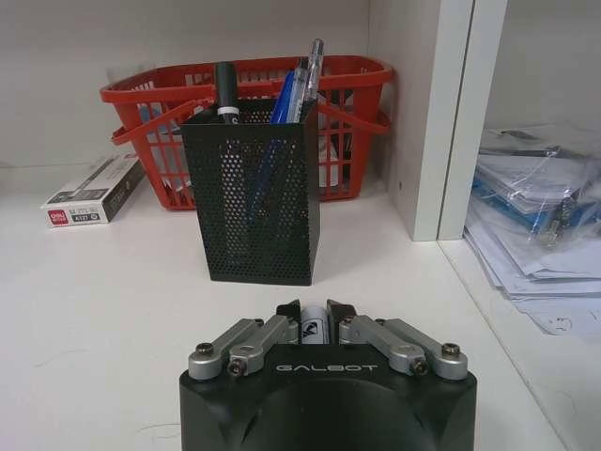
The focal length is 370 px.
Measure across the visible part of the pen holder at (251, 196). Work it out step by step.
Physical size ~ 12.8 cm
Opposite edges: (249, 101), (253, 282)
Apparent size = sqrt((253 - 249)**2 + (282 - 101)**2) = 181 px
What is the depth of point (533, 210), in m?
0.254
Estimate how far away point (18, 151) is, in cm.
49.5
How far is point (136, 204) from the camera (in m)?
0.378
